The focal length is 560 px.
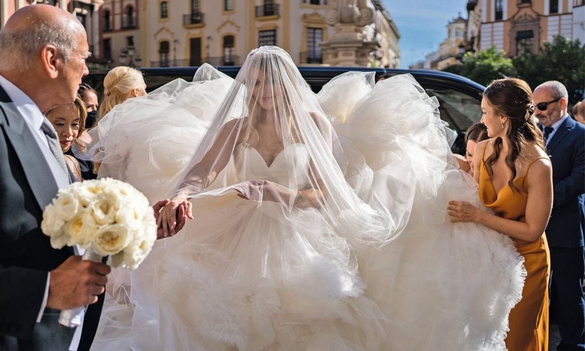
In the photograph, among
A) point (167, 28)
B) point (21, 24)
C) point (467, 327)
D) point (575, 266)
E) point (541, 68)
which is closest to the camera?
point (21, 24)

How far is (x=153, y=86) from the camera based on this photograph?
6.36 metres

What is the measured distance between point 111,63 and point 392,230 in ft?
82.8

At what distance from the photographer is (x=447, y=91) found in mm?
5941

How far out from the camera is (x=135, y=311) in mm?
2963

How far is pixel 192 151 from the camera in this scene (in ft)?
12.3

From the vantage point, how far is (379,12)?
201ft

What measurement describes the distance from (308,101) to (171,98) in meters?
1.33

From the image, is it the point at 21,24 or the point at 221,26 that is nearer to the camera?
the point at 21,24

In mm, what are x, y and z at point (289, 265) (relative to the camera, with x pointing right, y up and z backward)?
(-17, -480, -2994)

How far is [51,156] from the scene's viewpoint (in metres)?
1.95

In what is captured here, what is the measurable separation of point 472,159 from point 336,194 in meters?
1.33

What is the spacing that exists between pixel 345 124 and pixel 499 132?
1040mm

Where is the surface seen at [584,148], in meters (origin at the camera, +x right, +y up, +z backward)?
(2.40, 0.22, -4.60)

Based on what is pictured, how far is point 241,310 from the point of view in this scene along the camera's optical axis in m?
2.88

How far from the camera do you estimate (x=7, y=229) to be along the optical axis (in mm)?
1737

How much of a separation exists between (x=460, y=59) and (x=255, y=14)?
10.3 metres

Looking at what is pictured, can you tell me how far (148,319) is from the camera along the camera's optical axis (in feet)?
9.57

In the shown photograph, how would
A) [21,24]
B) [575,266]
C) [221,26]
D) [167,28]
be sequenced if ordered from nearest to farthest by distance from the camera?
[21,24], [575,266], [167,28], [221,26]

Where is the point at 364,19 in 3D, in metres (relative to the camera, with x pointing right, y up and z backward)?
(1.77, 3.86, -13.87)

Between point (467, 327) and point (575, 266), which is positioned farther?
point (575, 266)

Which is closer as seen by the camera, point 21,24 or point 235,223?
point 21,24

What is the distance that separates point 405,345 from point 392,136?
4.54 ft
